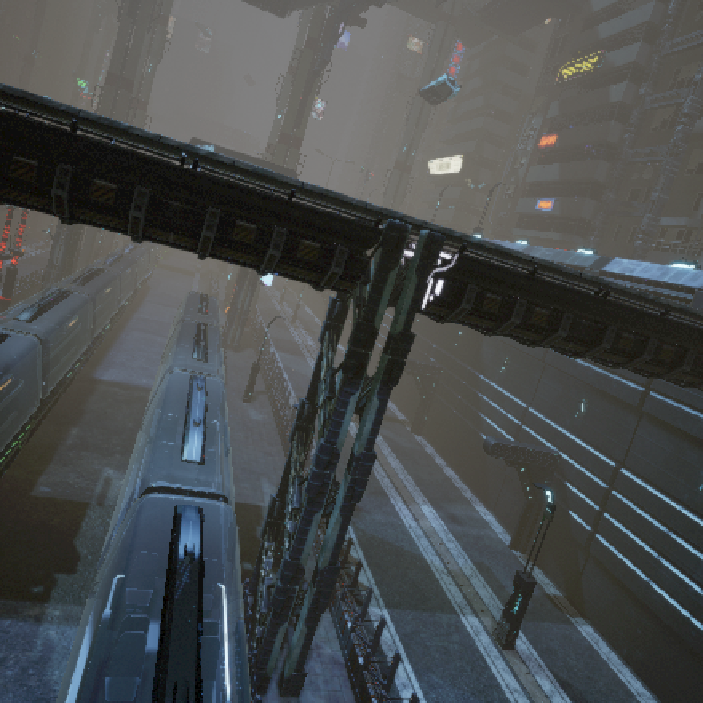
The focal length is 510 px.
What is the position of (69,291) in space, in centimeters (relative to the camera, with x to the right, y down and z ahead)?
(-1381, -302, 2442)

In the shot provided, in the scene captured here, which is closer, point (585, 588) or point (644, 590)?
point (644, 590)

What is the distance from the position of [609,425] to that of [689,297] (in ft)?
19.4

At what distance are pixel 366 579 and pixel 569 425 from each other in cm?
1136

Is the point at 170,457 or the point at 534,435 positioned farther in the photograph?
the point at 534,435

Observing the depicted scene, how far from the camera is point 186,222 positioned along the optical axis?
9.54 m

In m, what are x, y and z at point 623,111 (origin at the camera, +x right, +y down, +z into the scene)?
(20.90, -18.59, 37.99)

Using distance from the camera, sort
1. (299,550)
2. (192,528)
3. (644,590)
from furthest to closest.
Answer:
1. (644,590)
2. (299,550)
3. (192,528)

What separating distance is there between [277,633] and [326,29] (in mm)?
47396

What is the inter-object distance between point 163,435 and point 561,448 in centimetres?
1707

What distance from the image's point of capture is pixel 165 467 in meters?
14.5

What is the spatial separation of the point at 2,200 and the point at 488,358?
85.7 feet

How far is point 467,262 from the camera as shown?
36.3 feet

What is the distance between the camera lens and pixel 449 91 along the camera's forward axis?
34959 mm

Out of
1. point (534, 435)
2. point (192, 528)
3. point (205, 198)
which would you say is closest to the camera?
point (205, 198)

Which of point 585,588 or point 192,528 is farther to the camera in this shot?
point 585,588

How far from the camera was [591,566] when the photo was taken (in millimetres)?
21542

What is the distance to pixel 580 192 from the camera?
40104 millimetres

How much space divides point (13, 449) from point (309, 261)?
547 inches

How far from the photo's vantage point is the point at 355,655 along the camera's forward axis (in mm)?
15004

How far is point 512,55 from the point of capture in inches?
2335

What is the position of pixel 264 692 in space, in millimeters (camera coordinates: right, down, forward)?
(-2178, 8297, 13623)

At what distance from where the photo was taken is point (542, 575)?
76.8 feet
